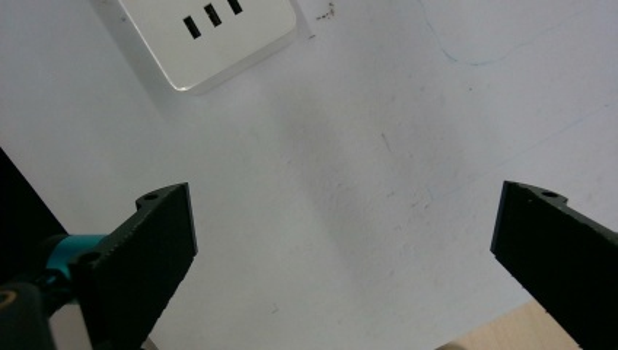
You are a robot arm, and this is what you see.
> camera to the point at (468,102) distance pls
Estimated at 228 millimeters.
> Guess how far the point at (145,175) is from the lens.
That's 226 millimeters.
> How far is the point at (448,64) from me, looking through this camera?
The camera is 222 millimeters from the point at (448,64).
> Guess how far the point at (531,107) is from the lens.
Roughly 230 millimeters from the viewpoint.
